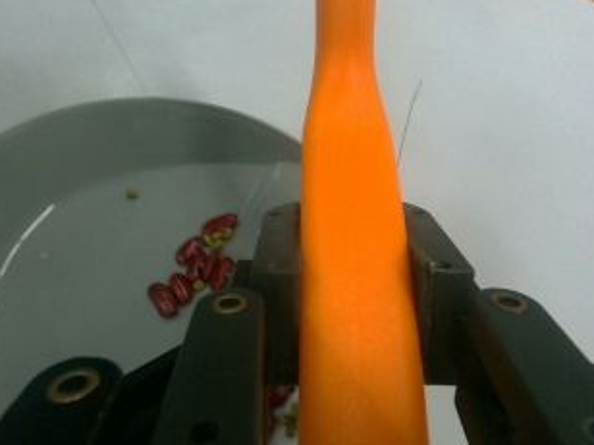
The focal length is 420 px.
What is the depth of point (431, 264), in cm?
7.7
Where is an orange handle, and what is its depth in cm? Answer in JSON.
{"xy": [359, 370], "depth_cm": 7.3}
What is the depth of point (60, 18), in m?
0.28
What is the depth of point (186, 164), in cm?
21.7
